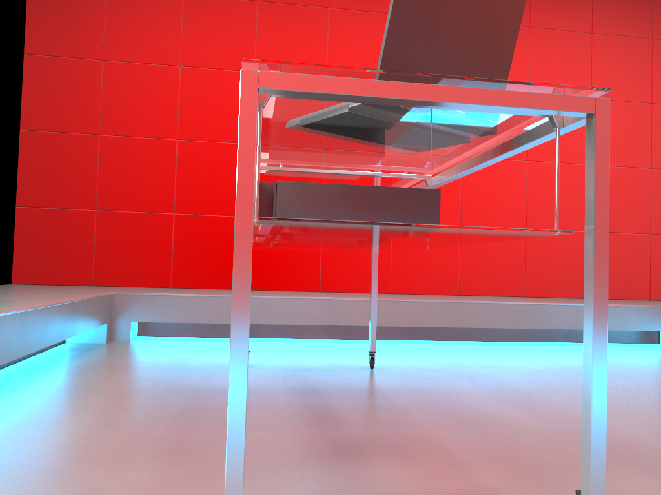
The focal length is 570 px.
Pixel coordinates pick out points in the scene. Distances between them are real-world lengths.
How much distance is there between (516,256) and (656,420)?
259 cm

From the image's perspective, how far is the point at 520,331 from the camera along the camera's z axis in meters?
3.51

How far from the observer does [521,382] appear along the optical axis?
2171 millimetres

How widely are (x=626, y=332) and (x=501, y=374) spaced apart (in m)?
1.73

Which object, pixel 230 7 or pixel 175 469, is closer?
pixel 175 469

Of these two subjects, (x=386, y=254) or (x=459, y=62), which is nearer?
(x=459, y=62)

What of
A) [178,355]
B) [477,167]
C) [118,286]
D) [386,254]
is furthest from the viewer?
[386,254]

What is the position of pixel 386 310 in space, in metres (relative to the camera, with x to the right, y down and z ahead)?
(0.31, 0.35, 3.19)

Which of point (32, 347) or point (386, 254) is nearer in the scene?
point (32, 347)

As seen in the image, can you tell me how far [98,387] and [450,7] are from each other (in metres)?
1.55

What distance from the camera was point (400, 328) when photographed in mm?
3408

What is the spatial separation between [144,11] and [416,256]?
249 cm

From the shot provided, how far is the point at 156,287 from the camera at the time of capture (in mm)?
3797

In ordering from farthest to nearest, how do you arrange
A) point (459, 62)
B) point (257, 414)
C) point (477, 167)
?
1. point (257, 414)
2. point (477, 167)
3. point (459, 62)

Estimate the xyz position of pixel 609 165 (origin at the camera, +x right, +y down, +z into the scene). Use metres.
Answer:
(0.42, -0.12, 0.86)

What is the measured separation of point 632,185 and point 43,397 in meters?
4.18

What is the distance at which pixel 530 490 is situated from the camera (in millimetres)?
1081

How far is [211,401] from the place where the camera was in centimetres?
171

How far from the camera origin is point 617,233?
14.1ft

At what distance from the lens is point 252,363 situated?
241cm

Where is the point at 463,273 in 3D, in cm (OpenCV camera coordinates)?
(95, 19, 410)

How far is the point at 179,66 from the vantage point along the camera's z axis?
3869mm

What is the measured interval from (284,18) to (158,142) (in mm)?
1229
